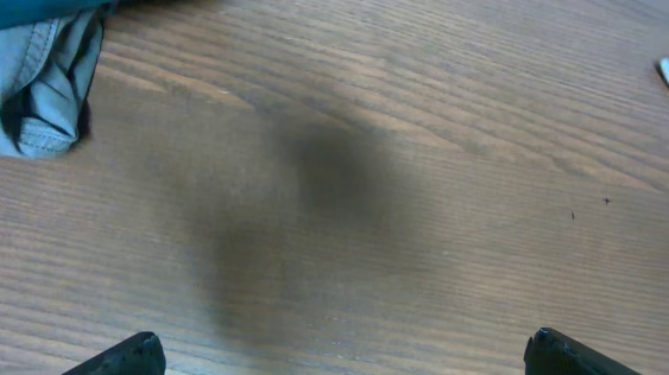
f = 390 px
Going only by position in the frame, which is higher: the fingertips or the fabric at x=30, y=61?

the fabric at x=30, y=61

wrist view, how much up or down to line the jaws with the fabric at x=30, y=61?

up 5.6 centimetres

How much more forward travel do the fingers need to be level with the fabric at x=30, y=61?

~15.6 centimetres

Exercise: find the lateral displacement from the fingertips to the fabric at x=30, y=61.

left 17.4 centimetres

